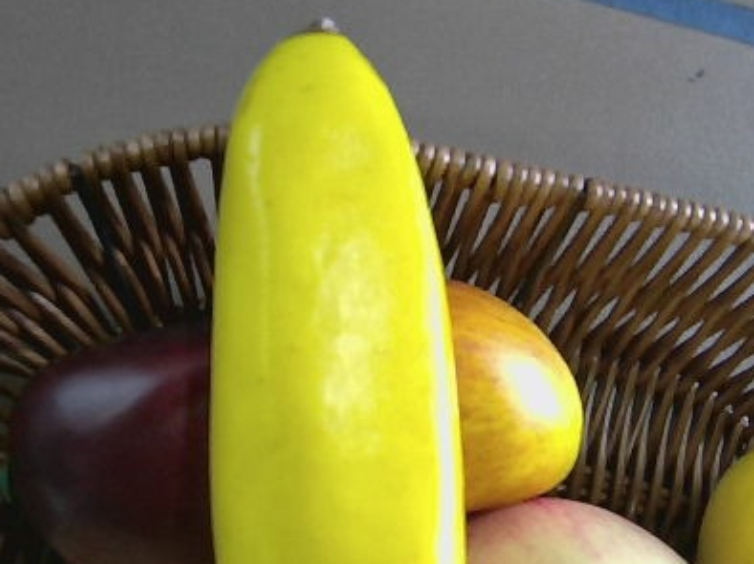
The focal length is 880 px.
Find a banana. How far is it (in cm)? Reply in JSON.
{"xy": [333, 427], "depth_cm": 12.9}
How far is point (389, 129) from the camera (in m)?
0.15
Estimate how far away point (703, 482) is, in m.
0.24
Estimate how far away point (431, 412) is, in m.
0.13
